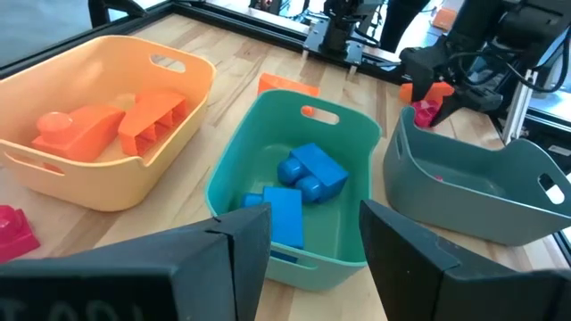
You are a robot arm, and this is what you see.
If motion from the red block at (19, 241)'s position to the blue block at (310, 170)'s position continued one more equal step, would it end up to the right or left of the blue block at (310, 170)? right
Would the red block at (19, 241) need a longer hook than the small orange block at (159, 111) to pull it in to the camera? no
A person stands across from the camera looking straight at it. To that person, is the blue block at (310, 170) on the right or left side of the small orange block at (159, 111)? left
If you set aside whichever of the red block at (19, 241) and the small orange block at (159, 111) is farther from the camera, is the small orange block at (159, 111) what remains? no
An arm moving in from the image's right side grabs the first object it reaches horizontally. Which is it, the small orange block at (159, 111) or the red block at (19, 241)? the small orange block
